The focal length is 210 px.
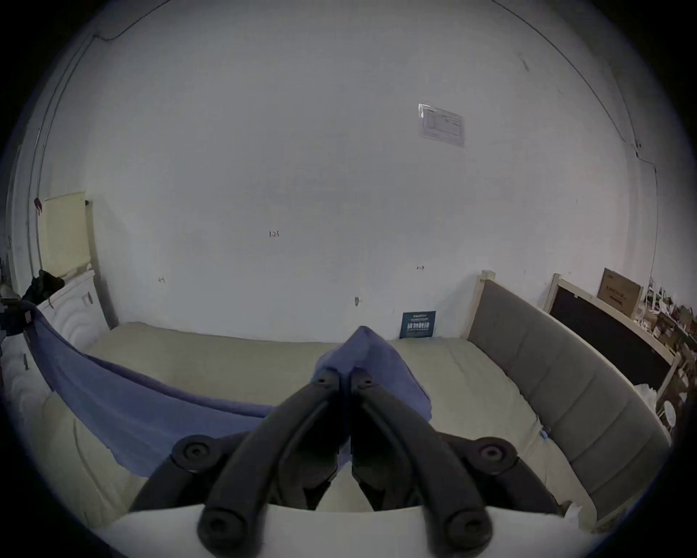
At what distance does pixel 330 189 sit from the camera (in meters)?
0.727

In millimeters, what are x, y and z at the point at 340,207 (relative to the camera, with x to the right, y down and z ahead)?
(-32, -274, 753)

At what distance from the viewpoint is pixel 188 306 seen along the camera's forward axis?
2.687ft

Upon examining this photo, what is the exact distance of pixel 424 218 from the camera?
79.2 cm

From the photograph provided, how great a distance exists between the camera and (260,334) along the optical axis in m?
0.894

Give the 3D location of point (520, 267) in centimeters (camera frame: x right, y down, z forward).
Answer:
(97.6, -6.8, 91.2)

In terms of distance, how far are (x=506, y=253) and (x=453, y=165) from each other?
535mm

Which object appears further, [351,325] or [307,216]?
[351,325]

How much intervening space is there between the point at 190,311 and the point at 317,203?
2.668 feet

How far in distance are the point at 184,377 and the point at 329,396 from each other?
0.834 m

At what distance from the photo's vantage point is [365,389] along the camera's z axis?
8.3cm

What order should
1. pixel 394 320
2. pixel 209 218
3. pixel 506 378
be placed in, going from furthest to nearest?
1. pixel 394 320
2. pixel 209 218
3. pixel 506 378

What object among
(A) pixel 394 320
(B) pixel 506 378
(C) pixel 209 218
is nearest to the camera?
(B) pixel 506 378

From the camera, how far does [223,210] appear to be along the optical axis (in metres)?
0.706

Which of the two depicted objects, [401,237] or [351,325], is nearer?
[401,237]

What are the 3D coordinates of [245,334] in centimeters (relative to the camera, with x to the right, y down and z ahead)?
(-49.3, 26.0, 88.8)

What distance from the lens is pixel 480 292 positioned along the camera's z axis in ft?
2.806

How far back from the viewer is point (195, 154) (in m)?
0.605

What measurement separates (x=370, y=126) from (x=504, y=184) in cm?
70.6

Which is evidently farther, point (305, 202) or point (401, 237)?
point (401, 237)

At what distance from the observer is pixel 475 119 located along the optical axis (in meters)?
0.648

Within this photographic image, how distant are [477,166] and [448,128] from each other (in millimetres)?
216

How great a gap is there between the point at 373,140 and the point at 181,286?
1.071m
